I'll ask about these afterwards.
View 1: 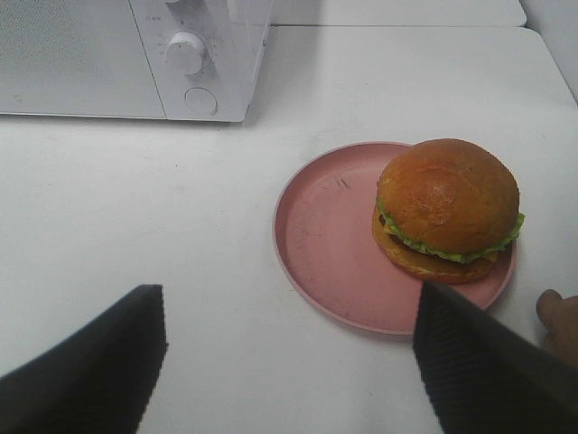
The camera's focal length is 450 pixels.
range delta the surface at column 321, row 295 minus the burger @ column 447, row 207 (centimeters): 6.3
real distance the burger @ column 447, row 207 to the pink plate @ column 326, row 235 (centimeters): 13.6
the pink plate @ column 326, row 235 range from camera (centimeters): 43.8
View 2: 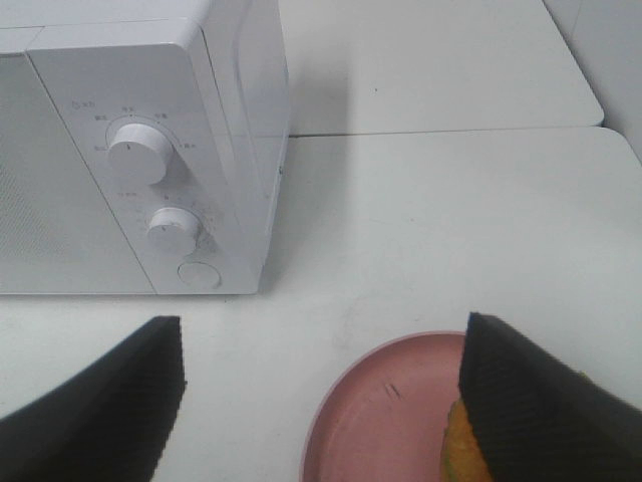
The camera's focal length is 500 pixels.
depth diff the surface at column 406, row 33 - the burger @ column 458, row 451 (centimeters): 49.2
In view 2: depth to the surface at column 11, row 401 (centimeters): 41.2
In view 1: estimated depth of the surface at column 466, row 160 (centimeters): 34.3
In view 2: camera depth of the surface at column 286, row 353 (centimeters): 42.3
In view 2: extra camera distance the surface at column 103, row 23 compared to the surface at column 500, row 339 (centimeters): 19.5
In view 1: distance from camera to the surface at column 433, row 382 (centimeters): 10.9
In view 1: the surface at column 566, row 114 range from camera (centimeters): 54.5
